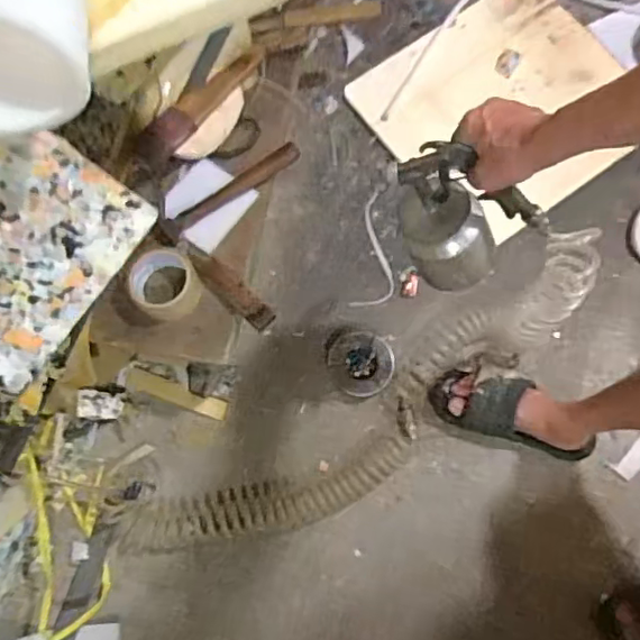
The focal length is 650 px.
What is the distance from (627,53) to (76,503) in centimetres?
131.6

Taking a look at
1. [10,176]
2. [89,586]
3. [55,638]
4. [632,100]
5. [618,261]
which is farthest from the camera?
[618,261]

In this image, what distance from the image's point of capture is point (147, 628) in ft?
3.426

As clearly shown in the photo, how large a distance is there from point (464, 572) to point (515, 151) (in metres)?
0.741

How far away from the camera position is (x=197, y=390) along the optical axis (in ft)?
3.419

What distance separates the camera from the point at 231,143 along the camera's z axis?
103.2 centimetres

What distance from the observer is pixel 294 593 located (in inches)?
40.82

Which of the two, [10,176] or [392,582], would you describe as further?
[392,582]

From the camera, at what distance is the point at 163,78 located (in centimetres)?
103.2

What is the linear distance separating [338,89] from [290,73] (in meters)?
0.192

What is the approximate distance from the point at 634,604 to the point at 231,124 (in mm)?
982

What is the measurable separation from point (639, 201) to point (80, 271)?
1001 millimetres

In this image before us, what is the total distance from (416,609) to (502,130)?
78.4cm

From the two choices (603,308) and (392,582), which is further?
(603,308)

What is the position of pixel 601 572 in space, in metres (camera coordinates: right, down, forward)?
(0.447, 0.401, 1.041)

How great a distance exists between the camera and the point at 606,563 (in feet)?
3.414

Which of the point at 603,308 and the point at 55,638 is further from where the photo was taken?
the point at 603,308

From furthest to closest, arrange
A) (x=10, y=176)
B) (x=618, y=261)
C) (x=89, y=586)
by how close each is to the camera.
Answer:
(x=618, y=261), (x=89, y=586), (x=10, y=176)

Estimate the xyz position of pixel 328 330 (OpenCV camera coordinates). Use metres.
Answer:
(0.015, 0.019, 1.137)

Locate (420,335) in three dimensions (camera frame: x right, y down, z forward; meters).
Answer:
(0.175, 0.026, 1.138)

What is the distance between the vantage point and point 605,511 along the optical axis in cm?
105.9

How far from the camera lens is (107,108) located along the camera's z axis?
2.902 ft

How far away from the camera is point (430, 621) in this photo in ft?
3.406
